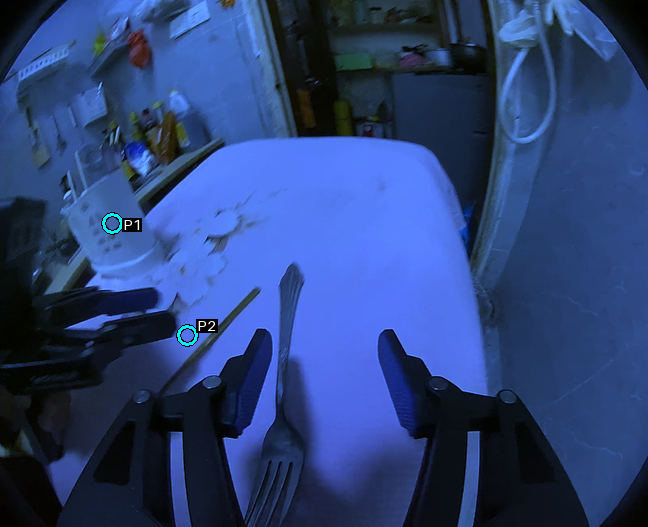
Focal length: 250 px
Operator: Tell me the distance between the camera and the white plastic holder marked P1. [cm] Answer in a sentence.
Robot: That's 20.6cm.
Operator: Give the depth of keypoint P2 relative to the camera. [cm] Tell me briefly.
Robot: Roughly 17.9cm from the viewpoint.
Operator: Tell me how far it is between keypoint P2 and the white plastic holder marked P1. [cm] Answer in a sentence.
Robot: They're about 17.0cm apart.
